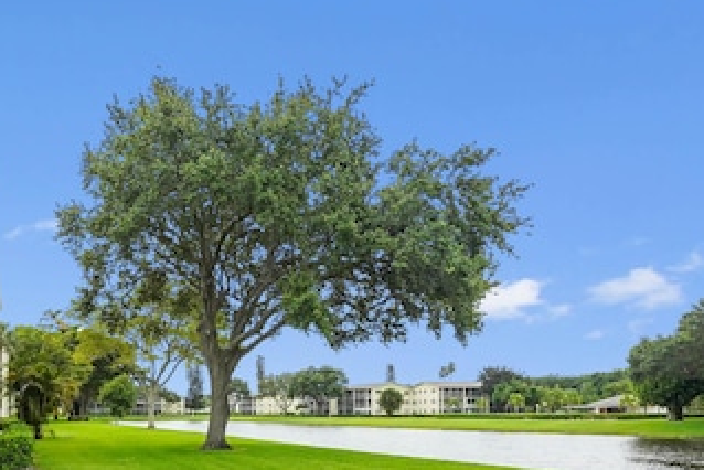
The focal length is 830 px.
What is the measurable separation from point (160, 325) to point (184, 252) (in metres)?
8.57

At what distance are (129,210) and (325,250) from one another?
6.14 meters

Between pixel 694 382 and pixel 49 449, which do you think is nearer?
pixel 49 449

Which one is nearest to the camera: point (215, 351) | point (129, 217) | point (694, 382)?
point (129, 217)

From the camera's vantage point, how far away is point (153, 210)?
973 inches

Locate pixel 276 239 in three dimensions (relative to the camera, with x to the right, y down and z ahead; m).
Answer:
(-2.40, 0.14, 26.02)

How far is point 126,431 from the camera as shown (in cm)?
4380

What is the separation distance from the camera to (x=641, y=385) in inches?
3207

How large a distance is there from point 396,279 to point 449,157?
14.5 ft

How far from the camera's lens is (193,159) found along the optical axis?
25066 millimetres

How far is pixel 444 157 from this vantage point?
27236 mm

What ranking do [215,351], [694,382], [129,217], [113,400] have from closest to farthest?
[129,217] < [215,351] < [113,400] < [694,382]

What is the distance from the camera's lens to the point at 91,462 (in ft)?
66.8

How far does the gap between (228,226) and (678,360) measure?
5572 cm

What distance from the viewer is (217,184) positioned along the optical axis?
24.1 meters

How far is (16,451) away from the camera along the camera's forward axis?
16258mm

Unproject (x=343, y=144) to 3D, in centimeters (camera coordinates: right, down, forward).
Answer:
(-34, -282, 2630)

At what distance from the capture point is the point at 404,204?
983 inches

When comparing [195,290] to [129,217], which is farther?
[195,290]

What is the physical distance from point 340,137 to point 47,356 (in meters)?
17.4

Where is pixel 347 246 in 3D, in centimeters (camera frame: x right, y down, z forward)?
(-18, 34, 2474)

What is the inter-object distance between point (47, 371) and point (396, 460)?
53.9 feet

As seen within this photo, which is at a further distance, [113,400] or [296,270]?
[113,400]
